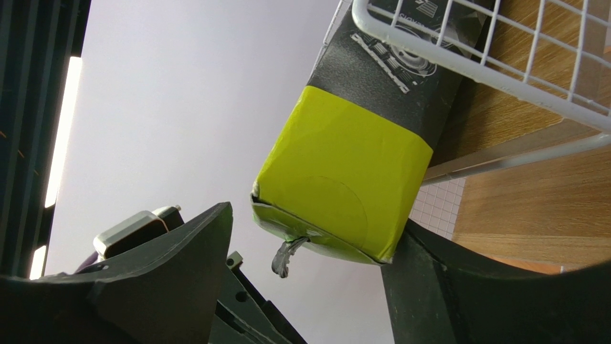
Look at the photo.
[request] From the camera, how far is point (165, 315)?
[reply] approx. 7.9cm
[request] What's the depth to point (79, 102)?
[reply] approx. 62.7cm
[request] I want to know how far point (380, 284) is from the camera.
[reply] approx. 77.5cm
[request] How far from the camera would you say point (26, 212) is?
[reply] approx. 208.7cm
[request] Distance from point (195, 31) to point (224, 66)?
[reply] approx. 8.2cm
